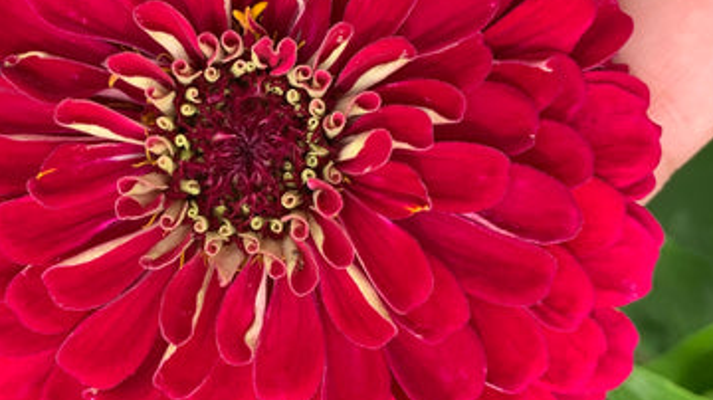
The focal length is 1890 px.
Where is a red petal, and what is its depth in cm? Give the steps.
Position in the image: (490, 260)
Opposite edges: (416, 216), (547, 290)
Span in pixels = √((547 − 416)² + (290 − 216)²) = 150 px
Real span ≈ 1.9 cm
Depth = focal length × real span / span in pixels = 1890 × 1.9 / 150 = 23.9 cm
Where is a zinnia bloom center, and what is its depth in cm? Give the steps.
Position in the image: (244, 141)
Opposite edges: (246, 16), (246, 250)
Span in pixels = 250 − 16 = 234 px
Real span ≈ 3.2 cm
Depth = focal length × real span / span in pixels = 1890 × 3.2 / 234 = 25.8 cm
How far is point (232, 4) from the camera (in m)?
0.246
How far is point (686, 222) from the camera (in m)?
0.309
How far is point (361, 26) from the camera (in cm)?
23.9
